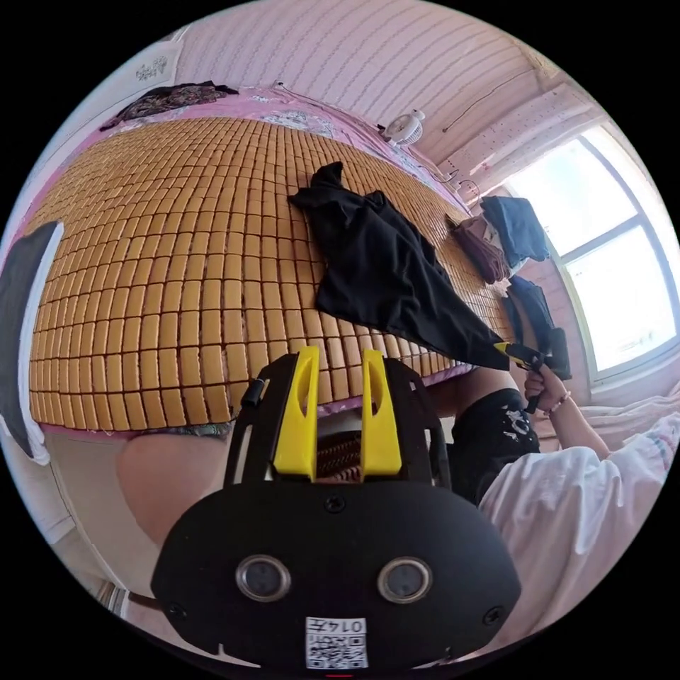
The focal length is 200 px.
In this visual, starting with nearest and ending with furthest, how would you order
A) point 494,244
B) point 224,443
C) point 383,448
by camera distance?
point 383,448, point 224,443, point 494,244

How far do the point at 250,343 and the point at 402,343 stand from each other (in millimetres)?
218

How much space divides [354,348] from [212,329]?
0.559 ft

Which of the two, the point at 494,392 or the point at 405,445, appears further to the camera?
the point at 494,392

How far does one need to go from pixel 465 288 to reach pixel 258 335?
0.555 m

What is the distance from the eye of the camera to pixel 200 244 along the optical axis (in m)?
0.192

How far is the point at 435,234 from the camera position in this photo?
518 mm

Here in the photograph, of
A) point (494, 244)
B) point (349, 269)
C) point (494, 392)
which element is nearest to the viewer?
point (349, 269)

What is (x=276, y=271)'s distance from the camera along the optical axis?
0.767ft

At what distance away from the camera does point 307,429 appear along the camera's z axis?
72 millimetres

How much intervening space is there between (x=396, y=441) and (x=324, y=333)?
18.8 centimetres

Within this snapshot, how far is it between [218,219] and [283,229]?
0.097m

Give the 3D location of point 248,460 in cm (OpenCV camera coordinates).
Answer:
(-3.3, 4.0, 5.9)

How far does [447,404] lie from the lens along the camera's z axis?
49.8 cm

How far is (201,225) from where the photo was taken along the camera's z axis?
0.642 feet

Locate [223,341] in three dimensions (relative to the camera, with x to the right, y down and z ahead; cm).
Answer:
(-12.3, -0.6, 18.4)

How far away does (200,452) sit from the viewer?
0.513 ft

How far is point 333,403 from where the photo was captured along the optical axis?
0.761 feet

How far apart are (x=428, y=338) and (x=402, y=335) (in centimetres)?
5.4

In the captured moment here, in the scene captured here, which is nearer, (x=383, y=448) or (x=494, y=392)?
(x=383, y=448)

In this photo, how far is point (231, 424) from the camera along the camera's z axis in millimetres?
178

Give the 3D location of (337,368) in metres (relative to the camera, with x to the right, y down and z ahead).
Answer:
(-0.006, 0.026, 0.240)

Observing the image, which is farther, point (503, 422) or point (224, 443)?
point (503, 422)
